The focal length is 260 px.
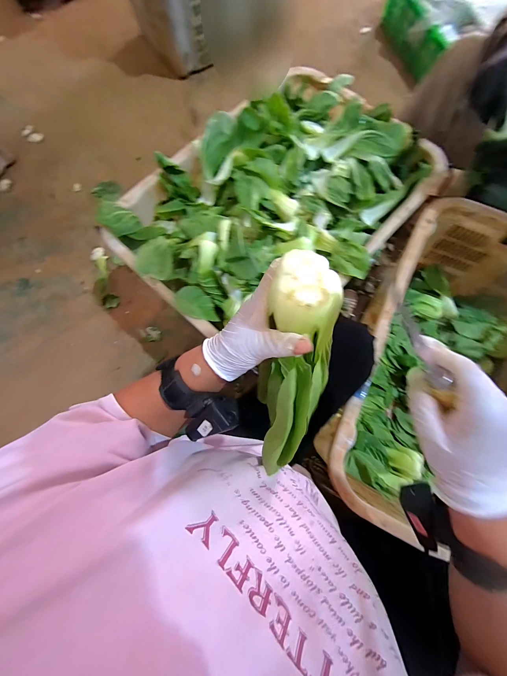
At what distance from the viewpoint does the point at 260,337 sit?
0.728ft

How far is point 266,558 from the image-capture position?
204mm

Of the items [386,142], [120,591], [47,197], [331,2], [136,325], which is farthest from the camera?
[331,2]

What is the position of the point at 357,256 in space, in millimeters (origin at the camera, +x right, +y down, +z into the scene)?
(200, -157, 499)

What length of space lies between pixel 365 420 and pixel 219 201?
69.4 cm

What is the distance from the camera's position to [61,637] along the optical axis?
0.119 metres

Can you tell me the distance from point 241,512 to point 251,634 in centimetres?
6.8

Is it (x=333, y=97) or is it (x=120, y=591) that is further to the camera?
(x=333, y=97)

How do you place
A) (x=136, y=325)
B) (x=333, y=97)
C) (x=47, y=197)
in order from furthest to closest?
1. (x=47, y=197)
2. (x=136, y=325)
3. (x=333, y=97)

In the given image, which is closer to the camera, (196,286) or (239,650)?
(239,650)

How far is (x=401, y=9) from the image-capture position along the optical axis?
108.0 cm

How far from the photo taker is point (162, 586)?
0.151m

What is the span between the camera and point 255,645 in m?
0.158

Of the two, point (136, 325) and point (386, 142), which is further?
point (136, 325)

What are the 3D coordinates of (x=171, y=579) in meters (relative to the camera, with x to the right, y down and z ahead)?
(-0.050, 0.145, 0.156)

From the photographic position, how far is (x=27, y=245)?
949mm

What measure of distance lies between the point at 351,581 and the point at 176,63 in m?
1.651

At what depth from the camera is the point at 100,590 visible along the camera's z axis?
0.135 meters

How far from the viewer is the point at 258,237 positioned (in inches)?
22.03

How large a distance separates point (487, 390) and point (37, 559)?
11.94 inches

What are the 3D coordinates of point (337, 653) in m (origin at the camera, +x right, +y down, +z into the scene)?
(0.060, 0.224, 0.184)

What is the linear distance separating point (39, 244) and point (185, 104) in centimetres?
83.6

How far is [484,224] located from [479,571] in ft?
2.162
